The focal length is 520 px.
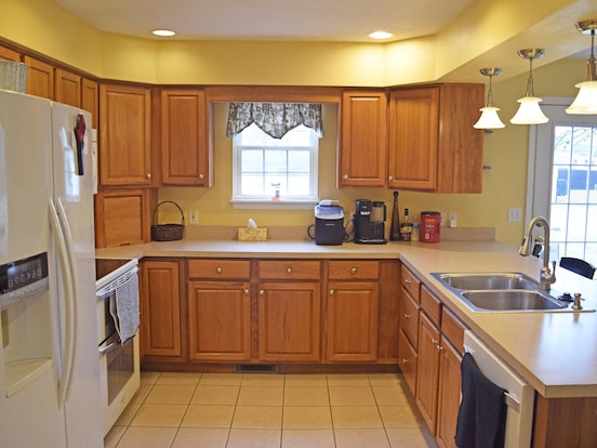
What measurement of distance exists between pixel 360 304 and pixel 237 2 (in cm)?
206

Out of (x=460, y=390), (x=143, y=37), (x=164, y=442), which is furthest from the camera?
(x=143, y=37)

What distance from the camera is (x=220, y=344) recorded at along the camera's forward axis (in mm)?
3612

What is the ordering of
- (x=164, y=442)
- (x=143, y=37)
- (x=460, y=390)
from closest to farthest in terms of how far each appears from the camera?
1. (x=460, y=390)
2. (x=164, y=442)
3. (x=143, y=37)

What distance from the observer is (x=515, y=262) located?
3132mm

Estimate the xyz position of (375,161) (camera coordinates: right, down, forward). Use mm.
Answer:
(567, -455, 3788)

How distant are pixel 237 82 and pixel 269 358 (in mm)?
1961

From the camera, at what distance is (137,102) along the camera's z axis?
3.67 meters

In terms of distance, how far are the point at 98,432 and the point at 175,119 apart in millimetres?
2223

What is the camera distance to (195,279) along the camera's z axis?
11.7 feet

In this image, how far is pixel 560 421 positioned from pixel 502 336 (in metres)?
0.37

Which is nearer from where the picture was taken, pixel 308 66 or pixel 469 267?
pixel 469 267

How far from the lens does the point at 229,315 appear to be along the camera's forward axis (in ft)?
11.8

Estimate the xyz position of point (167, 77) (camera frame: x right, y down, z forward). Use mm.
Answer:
(-935, -1043, 3694)

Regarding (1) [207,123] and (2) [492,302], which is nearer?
(2) [492,302]

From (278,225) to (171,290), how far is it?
102 centimetres

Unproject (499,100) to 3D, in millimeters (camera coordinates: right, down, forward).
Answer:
(1527, -943, 3925)

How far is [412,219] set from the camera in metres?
4.10

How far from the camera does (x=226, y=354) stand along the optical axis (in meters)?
3.62

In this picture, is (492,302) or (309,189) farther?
(309,189)

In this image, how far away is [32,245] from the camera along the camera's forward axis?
5.48 feet

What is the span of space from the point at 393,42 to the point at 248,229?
1727 mm

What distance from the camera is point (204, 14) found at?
3.05m
